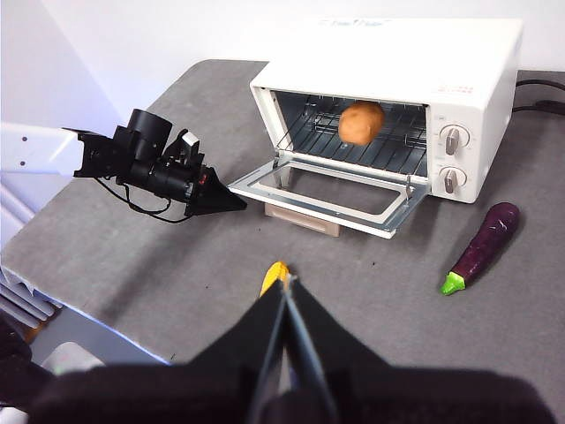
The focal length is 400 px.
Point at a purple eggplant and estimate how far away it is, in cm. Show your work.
Location: (484, 246)
Endpoints: (455, 291), (513, 204)
Size in the image = √((513 - 455)² + (291 - 204)²) = 105 px
True size ≈ 15.2 cm
Distance from the camera = focal length × true size / size in the image = 400 × 15.2 / 105 = 57.9 cm
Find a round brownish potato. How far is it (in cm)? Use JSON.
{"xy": [360, 122], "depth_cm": 60.7}
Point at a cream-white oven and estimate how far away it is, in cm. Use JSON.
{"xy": [397, 52], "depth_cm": 58.7}
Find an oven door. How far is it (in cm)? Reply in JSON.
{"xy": [327, 190], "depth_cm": 72.9}
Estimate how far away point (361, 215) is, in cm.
57.9
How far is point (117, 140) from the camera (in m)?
0.585
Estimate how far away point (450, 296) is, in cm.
54.3
